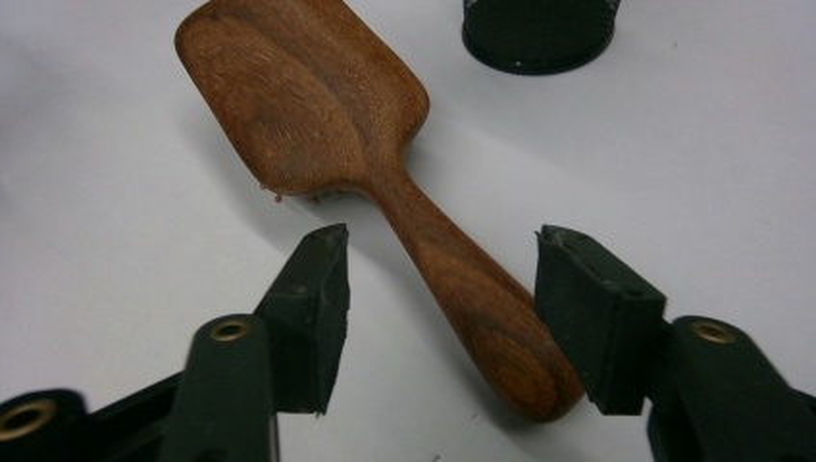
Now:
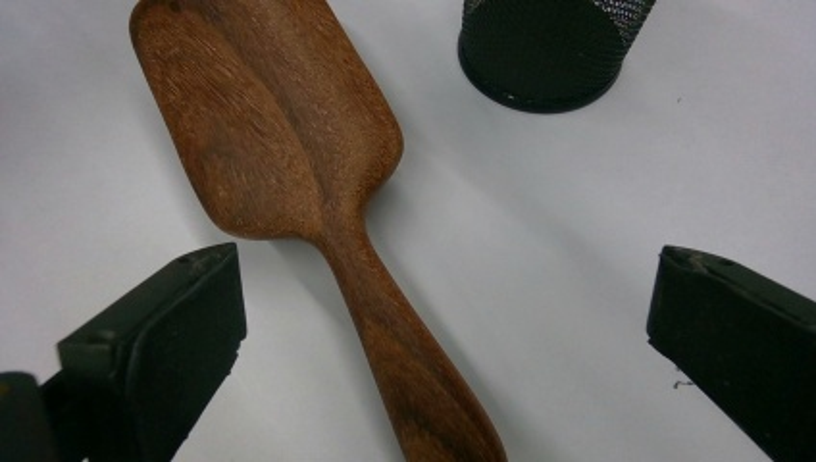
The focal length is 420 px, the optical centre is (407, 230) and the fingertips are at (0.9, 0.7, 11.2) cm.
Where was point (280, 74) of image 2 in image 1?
[311, 52]
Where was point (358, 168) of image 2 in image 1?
[393, 116]
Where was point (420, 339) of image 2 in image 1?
[475, 252]
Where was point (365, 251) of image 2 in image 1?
[409, 184]
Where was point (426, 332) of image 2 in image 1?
[477, 247]
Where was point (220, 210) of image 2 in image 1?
[269, 169]
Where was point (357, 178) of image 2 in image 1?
[392, 124]
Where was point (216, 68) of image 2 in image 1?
[255, 55]
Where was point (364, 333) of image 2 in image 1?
[419, 256]
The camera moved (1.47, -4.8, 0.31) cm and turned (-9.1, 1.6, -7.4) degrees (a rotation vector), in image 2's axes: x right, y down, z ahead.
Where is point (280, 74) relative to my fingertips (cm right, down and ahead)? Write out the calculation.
Match in image 1: (311, 52)
Lens distortion: small
Without the rotation = (311, 52) rotated by (9.1, -1.6, 7.4) degrees = (320, -48)
Parallax in y = -48 − 74 = -122 px
Pixels from centre = -48 − 230 = -278 px
Depth = (focal length × move down − pixels from centre × move ahead) ÷ parallax = (420 × (-4.8) − (-278) × 0.31) ÷ (-122) = (-2016 − (-86.18)) ÷ (-122) = -1929.82 ÷ (-122) = 15.8 cm
Right of the camera = (x − centre x) × depth ÷ focal length = (280 − 407) × 15.8 ÷ 420 = -4.8 cm
Down from the camera = (y − centre y) × depth ÷ focal length = (74 − 230) × 15.8 ÷ 420 = -5.9 cm
Offset = (right, down, depth) − fingertips = (-4.8, -5.9, 15.8) − (0.9, 0.7, 11.2) = (-5.7, -6.6, 4.6) cm
Is that point where the fingertips would close? no
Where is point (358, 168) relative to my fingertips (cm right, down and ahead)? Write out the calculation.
Match in image 1: (393, 116)
Lens distortion: small
Without the rotation = (393, 116) rotated by (9.1, -1.6, 7.4) degrees = (400, 39)
Parallax in y = 39 − 168 = -129 px
Pixels from centre = 39 − 230 = -191 px
Depth = (focal length × move down − pixels from centre × move ahead) ÷ parallax = (420 × (-4.8) − (-191) × 0.31) ÷ (-129) = (-2016 − (-59.21)) ÷ (-129) = -1956.79 ÷ (-129) = 15.2 cm
Right of the camera = (x − centre x) × depth ÷ focal length = (358 − 407) × 15.2 ÷ 420 = -1.8 cm
Down from the camera = (y − centre y) × depth ÷ focal length = (168 − 230) × 15.2 ÷ 420 = -2.2 cm
Offset = (right, down, depth) − fingertips = (-1.8, -2.2, 15.2) − (0.9, 0.7, 11.2) = (-2.7, -2.9, 4.0) cm
Is that point where the fingertips would close? no
